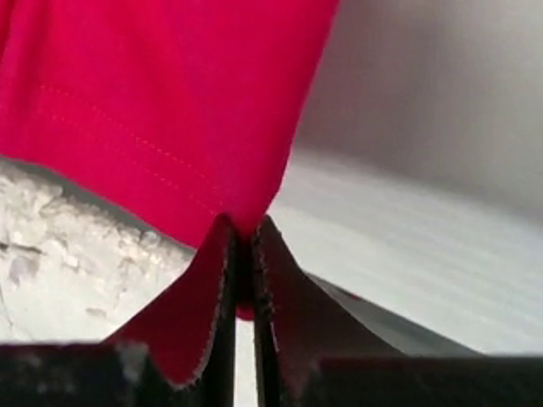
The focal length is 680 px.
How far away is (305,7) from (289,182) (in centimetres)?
5.7

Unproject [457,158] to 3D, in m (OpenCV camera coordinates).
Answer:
(0.046, -0.011, 0.168)

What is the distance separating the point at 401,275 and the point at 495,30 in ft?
0.253

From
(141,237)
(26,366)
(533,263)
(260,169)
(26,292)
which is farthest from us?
(26,292)

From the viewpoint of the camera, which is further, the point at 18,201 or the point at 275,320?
the point at 18,201

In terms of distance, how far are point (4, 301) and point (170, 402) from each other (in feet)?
0.878

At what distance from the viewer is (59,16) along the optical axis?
0.187m

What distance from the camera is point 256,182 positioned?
15.0cm

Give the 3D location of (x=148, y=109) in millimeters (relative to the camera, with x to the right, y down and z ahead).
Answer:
(-35, -27, 189)

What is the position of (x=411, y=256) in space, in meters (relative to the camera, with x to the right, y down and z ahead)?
(0.039, 0.014, 0.191)

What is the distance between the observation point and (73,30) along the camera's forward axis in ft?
0.614

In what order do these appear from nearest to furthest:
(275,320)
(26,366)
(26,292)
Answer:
(26,366)
(275,320)
(26,292)

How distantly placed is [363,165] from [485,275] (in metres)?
0.044

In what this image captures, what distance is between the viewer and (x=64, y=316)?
0.889 feet

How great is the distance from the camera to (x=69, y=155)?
0.211 metres

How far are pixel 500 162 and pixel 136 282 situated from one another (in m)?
0.131

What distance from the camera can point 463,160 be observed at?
168 millimetres

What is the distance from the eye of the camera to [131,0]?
174 mm

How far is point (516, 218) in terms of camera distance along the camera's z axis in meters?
0.170

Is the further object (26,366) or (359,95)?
(359,95)

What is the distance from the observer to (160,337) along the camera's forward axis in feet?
0.279

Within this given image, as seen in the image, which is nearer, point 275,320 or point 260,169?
point 275,320

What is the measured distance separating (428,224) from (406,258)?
0.014 meters
